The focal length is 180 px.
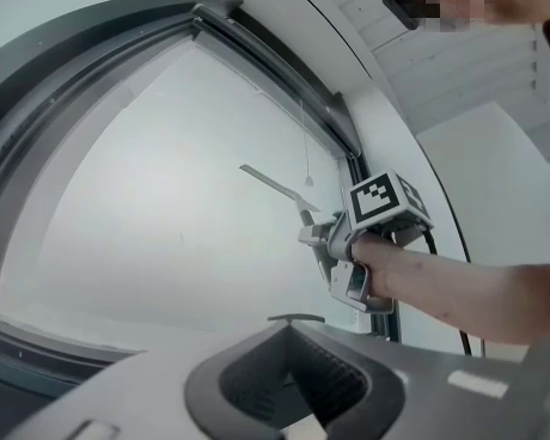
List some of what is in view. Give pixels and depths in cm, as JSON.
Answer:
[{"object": "squeegee", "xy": [275, 184], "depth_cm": 42.0}]

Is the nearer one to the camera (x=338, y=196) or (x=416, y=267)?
(x=416, y=267)

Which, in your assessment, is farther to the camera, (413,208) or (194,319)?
(194,319)

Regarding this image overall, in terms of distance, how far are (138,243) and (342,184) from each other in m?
0.730

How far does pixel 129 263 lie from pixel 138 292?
0.036 meters

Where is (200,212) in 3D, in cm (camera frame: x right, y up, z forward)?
(-11.9, 1.3, 28.1)

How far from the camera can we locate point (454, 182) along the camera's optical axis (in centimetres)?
46.3

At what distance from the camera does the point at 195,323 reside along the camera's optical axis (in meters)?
0.212

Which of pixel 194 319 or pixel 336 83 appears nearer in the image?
pixel 194 319

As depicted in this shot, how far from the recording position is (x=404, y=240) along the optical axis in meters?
0.201

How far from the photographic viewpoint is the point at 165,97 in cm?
30.4

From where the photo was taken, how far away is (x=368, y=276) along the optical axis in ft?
0.611

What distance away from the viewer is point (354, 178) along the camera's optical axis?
0.706 metres

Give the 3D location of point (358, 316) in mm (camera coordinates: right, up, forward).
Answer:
(257, -299, 482)

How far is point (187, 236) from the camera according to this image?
0.253 metres

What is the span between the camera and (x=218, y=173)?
1.092 ft

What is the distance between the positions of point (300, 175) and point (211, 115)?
291 millimetres

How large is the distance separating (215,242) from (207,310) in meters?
0.104
